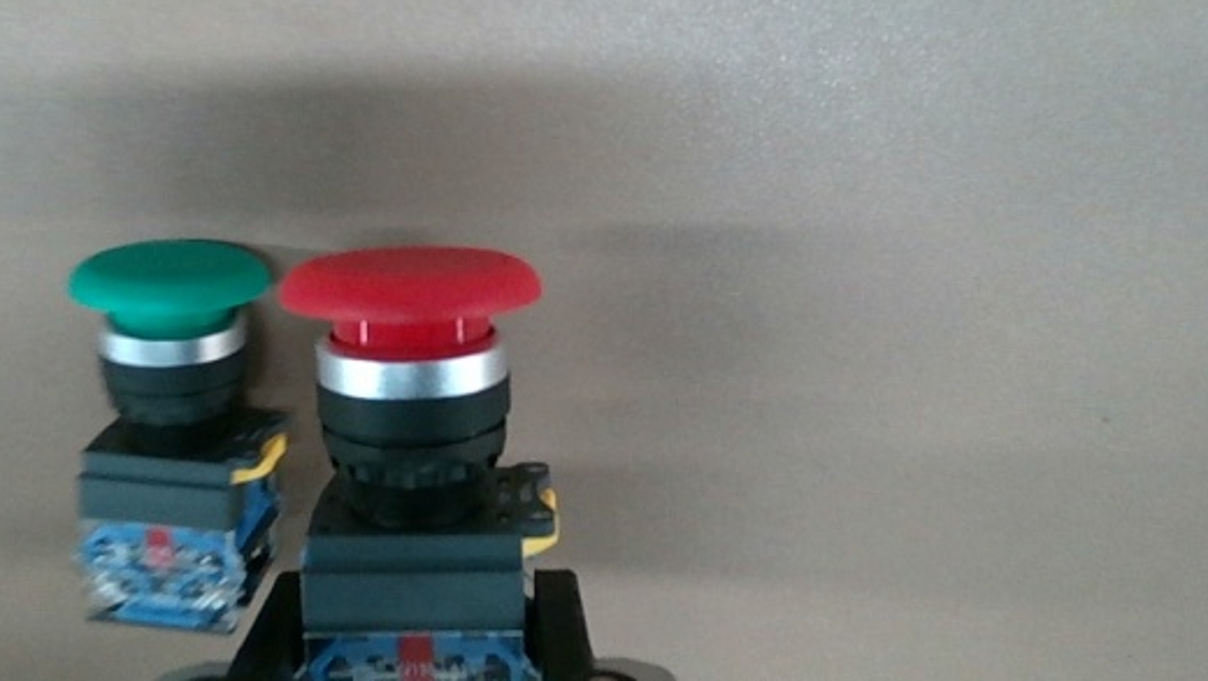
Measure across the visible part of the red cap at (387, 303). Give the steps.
Physical size ≈ 3.8 cm
Edge pixels: (282, 303), (528, 303)
Apparent size = 528 - 282 = 246 px
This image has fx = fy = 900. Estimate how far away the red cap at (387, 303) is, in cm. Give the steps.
Depth = focal length · physical size / apparent size = 900 · 3.8 / 246 = 13.9 cm
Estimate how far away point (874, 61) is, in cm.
17.9
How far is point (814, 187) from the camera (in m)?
0.185
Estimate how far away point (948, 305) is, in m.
0.189
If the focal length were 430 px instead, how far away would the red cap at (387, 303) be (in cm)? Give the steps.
Depth = focal length · physical size / apparent size = 430 · 3.8 / 246 = 6.6 cm
